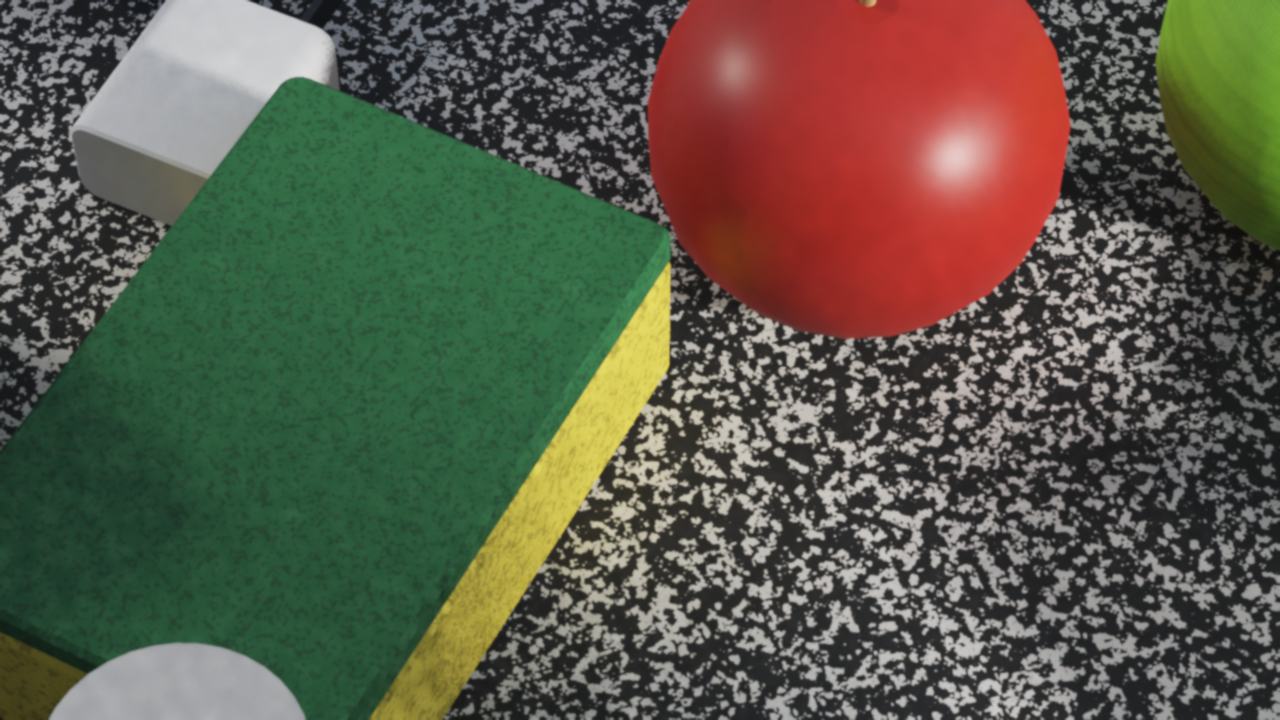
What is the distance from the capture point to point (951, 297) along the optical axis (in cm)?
54.6

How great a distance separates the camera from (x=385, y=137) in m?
0.553

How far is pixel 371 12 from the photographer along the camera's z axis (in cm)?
61.4

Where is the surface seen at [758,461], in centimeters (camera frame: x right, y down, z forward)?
(1.9, 1.6, 56.0)

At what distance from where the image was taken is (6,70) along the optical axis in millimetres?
607

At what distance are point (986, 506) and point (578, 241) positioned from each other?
77 millimetres

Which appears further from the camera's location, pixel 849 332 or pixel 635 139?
pixel 635 139

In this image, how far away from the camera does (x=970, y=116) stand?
1.742 feet

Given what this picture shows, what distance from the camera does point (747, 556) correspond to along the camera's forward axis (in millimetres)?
550

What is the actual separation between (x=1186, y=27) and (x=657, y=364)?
9.8cm

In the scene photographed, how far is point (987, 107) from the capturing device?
533 millimetres

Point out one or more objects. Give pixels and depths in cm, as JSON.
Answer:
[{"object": "charger", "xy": [193, 97], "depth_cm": 57.9}]

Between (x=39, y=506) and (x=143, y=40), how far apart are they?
0.343 feet

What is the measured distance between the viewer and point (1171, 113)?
0.565m

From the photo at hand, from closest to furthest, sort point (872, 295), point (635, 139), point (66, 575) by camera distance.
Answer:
point (66, 575) → point (872, 295) → point (635, 139)

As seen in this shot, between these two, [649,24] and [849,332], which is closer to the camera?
[849,332]

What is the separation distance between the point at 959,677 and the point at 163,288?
5.26 inches

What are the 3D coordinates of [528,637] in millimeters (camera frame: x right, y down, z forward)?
(-17, 42, 541)
